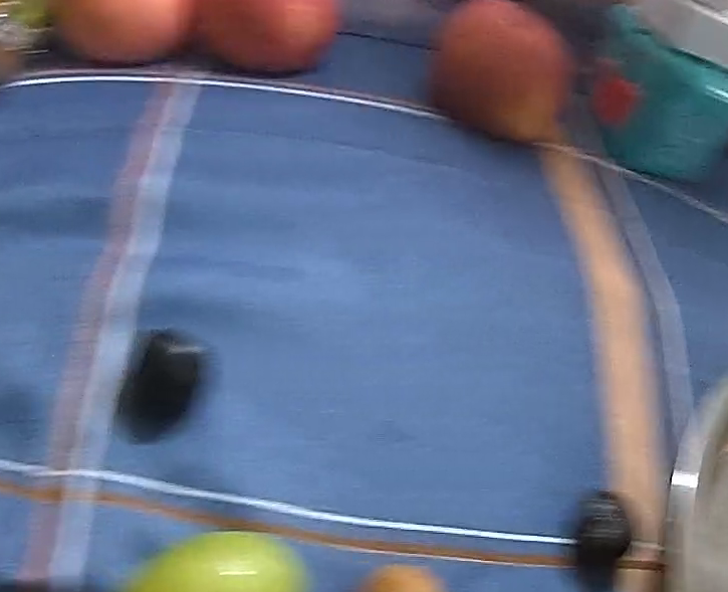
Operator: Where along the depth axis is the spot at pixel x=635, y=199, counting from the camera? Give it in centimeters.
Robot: Depth: 33.3 centimetres.
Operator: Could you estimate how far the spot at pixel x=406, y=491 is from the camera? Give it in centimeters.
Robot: 19.5 centimetres or so.
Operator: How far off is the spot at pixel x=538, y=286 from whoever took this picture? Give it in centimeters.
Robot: 26.3 centimetres.
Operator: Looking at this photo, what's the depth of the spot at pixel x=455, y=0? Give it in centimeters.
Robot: Estimated at 36.7 centimetres.
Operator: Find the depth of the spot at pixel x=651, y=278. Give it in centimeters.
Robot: Somewhere near 28.8 centimetres.
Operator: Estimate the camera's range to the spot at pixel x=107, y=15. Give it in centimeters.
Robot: About 28.6 centimetres.
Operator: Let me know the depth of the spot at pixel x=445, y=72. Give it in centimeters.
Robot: 31.8 centimetres, roughly.
